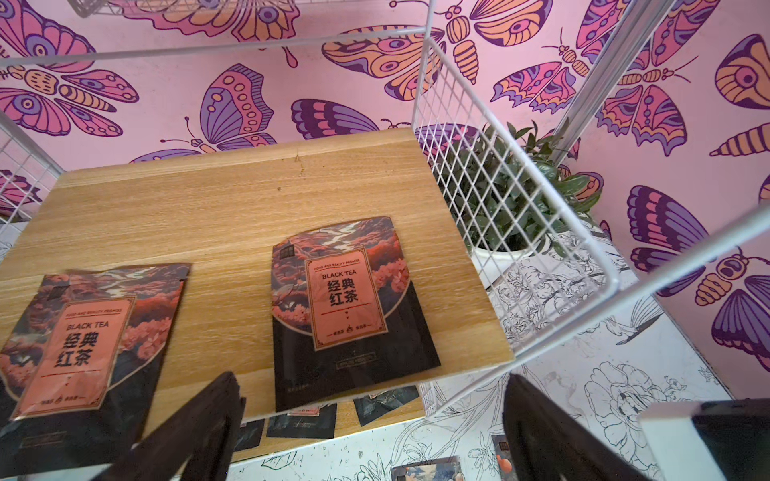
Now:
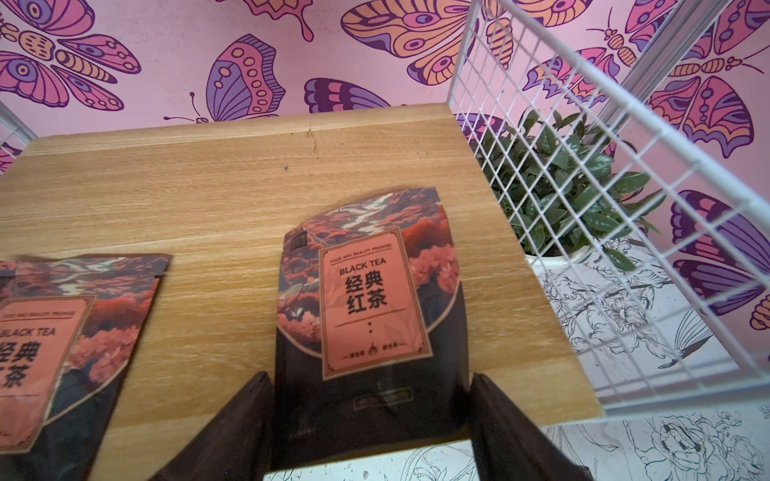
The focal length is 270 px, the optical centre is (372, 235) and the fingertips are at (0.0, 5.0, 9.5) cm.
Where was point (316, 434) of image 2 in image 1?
[308, 387]
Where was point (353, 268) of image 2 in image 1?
[333, 275]
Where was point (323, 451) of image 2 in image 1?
[313, 397]
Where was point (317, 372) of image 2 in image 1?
[309, 346]
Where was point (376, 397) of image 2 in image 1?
[352, 359]
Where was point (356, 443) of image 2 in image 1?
[341, 390]
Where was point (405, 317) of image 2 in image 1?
[370, 308]
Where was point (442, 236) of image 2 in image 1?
[394, 254]
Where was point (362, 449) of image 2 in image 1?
[341, 393]
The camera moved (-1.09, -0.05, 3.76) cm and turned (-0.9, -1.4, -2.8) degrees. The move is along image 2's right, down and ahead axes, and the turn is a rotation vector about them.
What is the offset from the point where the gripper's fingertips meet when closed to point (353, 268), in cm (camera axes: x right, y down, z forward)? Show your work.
Match in image 1: (333, 275)
Lens distortion: small
With the camera's turn undone = (333, 275) rotated by (0.9, 1.4, 2.8) degrees = (338, 269)
Parallax in x = 338 - 353 = -15 px
Pixels from centre = 338 - 372 = -34 px
Depth = (focal length · move right - pixels from centre · move ahead) / parallax = (270 · (-1.09) - (-34) · 3.76) / (-15) = (-294.3 - (-127.84)) / (-15) = -166.46 / (-15) = 11.1 cm
Right of the camera = (x - centre x) · depth / focal length = (353 - 372) · 11.1 / 270 = -0.8 cm
Down from the camera = (y - centre y) · depth / focal length = (268 - 235) · 11.1 / 270 = 1.4 cm
From the fingertips = (right, down, depth) - fingertips = (-0.8, 1.4, 11.1) - (0.0, 5.0, 9.5) = (-0.8, -3.6, 1.6) cm
Between the fingers? no
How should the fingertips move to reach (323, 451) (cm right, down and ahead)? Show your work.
Match in image 1: (313, 397)
Lens distortion: small
With the camera's turn undone = (313, 397) rotated by (0.9, 1.4, 2.8) degrees = (313, 388)
Parallax in y = 388 - 451 = -63 px
Pixels from centre = 388 - 235 = 153 px
Depth = (focal length · move down - pixels from centre · move ahead) / parallax = (270 · (-0.05) - 153 · 3.76) / (-63) = (-13.5 - 575.28) / (-63) = -588.78 / (-63) = 9.3 cm
Right of the camera ≈ -1.7 cm
Down from the camera ≈ 7.0 cm
From the fingertips = (right, down, depth) - fingertips = (-1.7, 7.0, 9.3) - (0.0, 5.0, 9.5) = (-1.7, 2.0, -0.2) cm
Between the fingers? maybe
